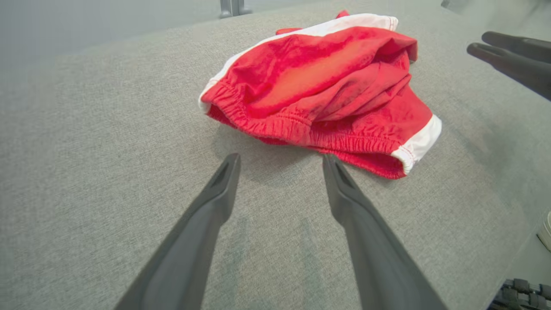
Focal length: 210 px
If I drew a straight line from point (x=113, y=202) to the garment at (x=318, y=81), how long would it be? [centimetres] about 18.3 centimetres
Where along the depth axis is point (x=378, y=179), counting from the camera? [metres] about 0.188 metres
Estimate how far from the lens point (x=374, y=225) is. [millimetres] about 68 millimetres
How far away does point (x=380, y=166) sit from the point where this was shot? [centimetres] about 18.2 centimetres
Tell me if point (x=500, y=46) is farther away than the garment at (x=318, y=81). yes
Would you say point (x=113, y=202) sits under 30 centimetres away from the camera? yes
